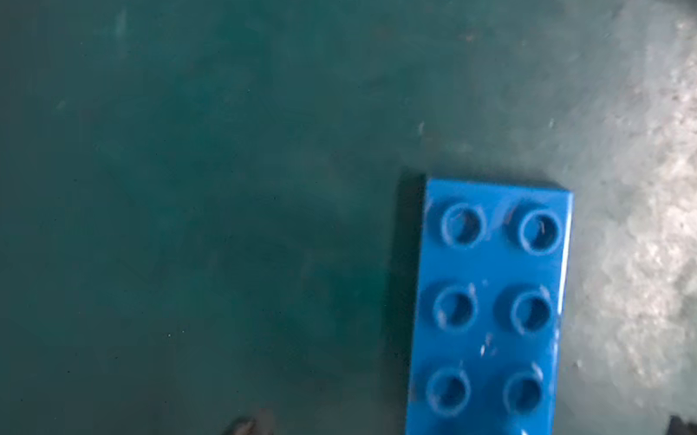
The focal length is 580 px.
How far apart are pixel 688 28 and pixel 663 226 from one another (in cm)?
4.4

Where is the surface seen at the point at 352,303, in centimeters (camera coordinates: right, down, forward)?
(0.2, 1.7, 13.6)

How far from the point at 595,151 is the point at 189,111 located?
0.090 meters

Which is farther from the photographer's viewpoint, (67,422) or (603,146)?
(67,422)

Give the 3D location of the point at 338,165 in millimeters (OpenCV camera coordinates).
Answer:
(-1, -11, 131)

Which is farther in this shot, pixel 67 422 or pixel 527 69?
pixel 67 422

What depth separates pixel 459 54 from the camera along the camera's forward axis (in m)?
0.124

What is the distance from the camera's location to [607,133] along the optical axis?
124mm

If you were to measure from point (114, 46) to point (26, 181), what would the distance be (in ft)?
0.104

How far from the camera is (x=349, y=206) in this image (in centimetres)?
13.3

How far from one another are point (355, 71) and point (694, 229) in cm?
8.7

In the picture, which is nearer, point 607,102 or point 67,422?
point 607,102

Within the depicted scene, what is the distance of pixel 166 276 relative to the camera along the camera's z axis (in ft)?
0.454

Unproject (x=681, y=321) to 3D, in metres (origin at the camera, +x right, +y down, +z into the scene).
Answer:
(0.080, 0.024, 0.130)

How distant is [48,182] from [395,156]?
71mm

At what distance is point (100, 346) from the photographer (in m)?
0.142

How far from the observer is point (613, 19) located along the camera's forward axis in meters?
0.119

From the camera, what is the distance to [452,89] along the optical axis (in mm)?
126

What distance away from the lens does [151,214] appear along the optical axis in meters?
0.136

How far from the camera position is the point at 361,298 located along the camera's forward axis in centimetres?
13.6
